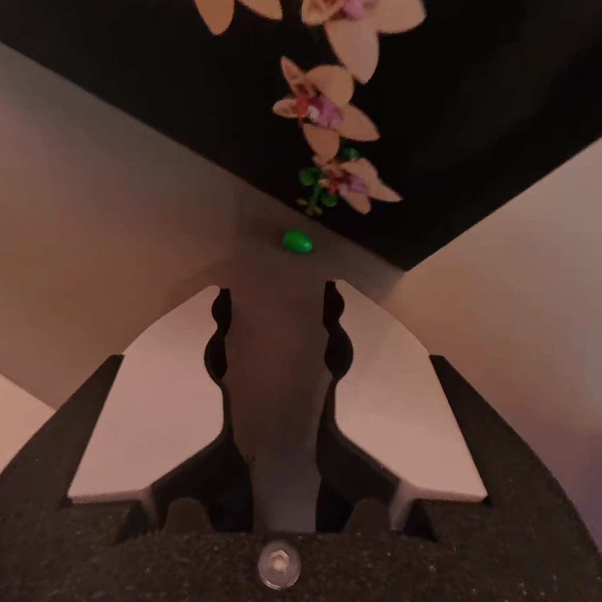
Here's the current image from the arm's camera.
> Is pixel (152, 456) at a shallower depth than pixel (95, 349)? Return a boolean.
true
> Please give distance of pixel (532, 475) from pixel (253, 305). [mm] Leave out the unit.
111
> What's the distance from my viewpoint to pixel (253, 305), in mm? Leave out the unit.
153
